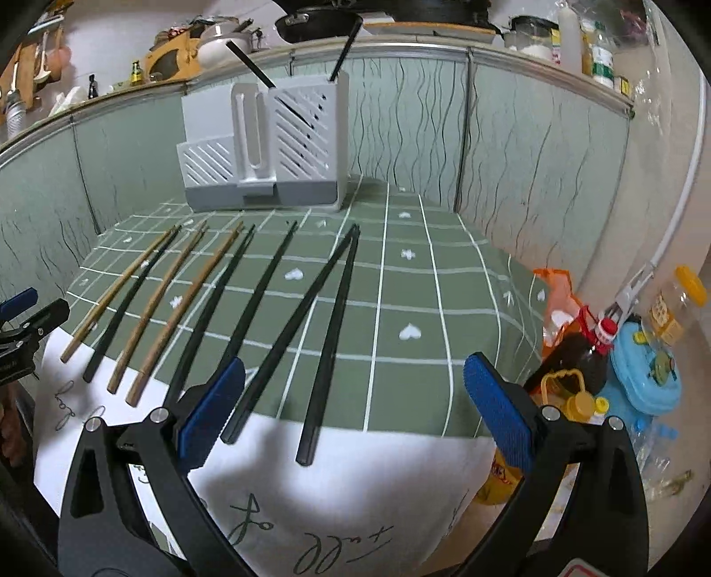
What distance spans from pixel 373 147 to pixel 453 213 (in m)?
0.380

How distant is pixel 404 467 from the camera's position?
11.2cm

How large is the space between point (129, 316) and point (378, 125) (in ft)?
2.078

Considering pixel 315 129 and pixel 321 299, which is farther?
pixel 315 129

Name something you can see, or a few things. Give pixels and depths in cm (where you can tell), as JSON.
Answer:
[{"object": "orange bag", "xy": [555, 289], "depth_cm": 52.2}, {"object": "blue container", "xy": [645, 377]}]

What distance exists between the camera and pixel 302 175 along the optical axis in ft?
1.027

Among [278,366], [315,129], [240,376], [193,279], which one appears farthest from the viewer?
[315,129]

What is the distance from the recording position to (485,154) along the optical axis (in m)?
0.521

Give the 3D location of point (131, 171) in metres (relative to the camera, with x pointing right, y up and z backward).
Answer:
(-0.689, 0.350, -0.586)

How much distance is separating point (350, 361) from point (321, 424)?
46 millimetres

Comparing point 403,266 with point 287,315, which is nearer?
point 287,315

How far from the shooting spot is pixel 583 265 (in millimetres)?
560

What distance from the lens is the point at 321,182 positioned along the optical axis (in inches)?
12.52

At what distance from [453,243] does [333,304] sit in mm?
152

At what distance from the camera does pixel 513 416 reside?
68mm

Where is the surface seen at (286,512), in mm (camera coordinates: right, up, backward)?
(-31, -106, -91)

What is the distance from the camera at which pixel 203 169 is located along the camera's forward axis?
0.317 m

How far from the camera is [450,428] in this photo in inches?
5.18
